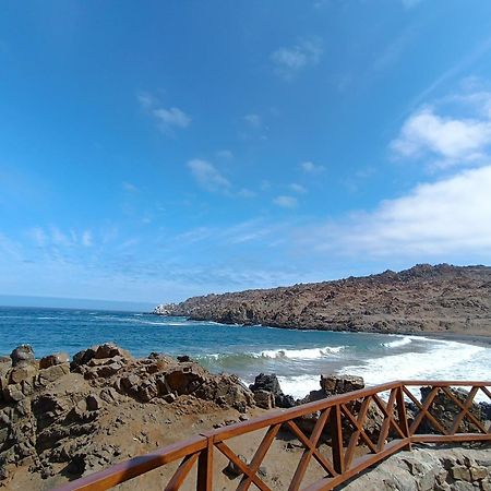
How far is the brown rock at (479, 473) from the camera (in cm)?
657.0
